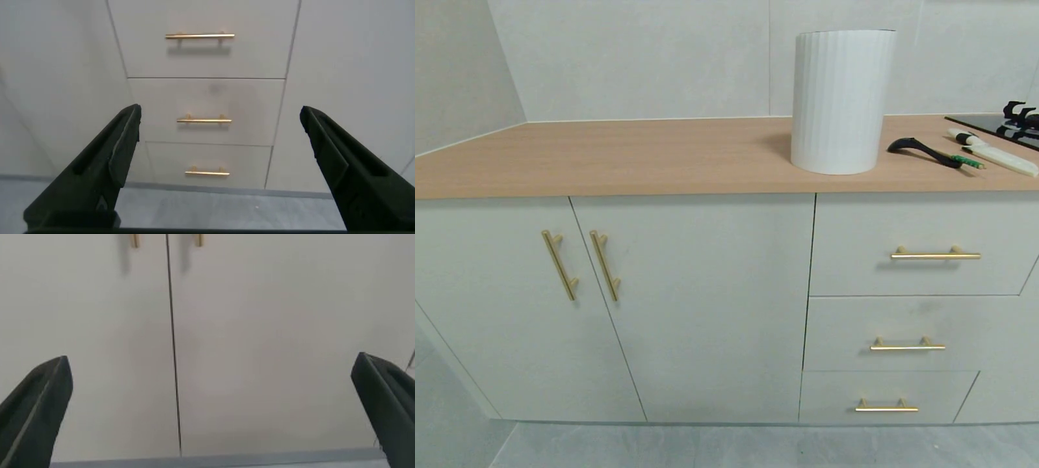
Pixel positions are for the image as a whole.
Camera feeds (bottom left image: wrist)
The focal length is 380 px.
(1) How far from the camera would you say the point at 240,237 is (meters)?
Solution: 0.516 m
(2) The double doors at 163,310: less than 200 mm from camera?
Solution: no
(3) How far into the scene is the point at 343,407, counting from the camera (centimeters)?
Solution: 71.3 cm
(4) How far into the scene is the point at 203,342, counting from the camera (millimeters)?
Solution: 606 mm
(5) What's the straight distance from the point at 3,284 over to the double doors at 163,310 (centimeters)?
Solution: 22.7 cm
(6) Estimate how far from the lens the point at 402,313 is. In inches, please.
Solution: 23.9 in
